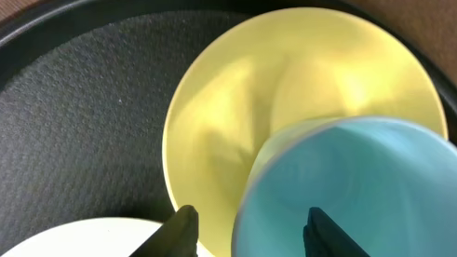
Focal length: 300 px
In the camera picture, the vertical way to aim at the yellow bowl located at 262,92 is up.
The forward distance from the fingertips along the approach axis to the yellow bowl located at 262,92 is 8.5 cm.
Measured left/right from the fingertips, the yellow bowl located at 262,92 sits 0.6 cm to the right.
